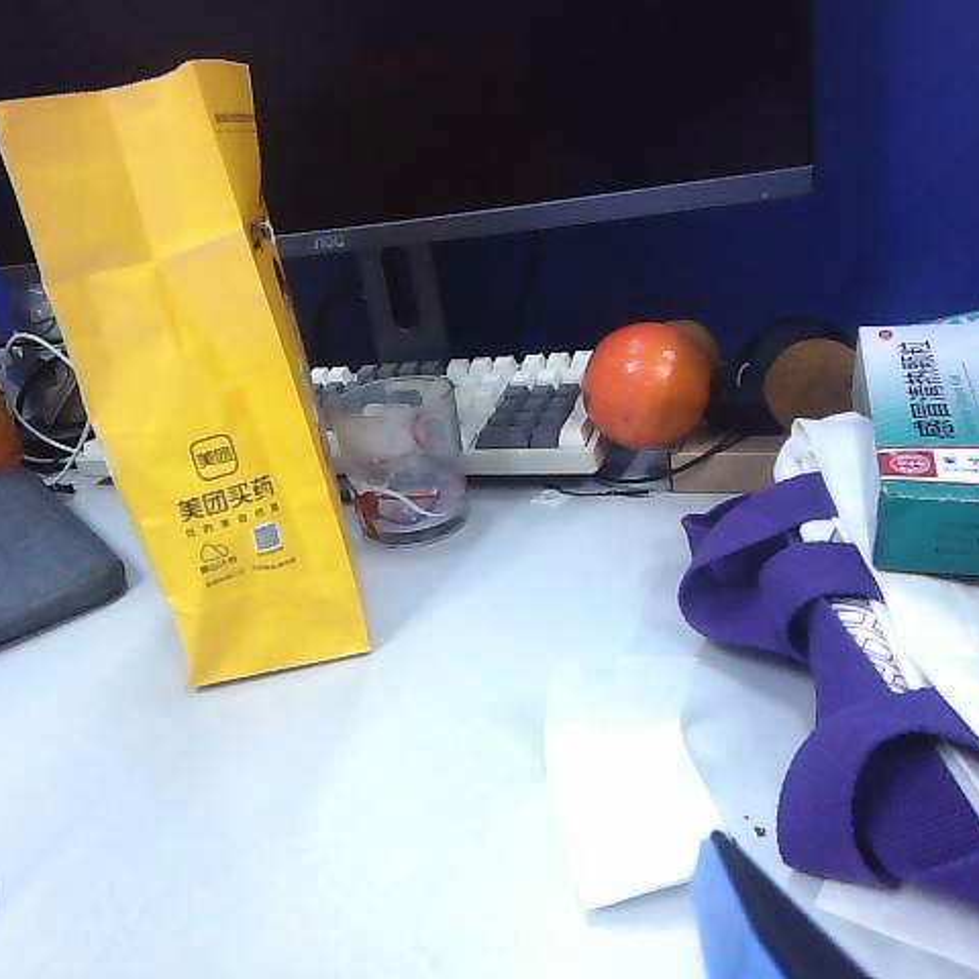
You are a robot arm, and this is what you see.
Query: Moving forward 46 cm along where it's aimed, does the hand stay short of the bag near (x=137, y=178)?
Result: no
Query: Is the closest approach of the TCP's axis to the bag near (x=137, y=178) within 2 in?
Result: no
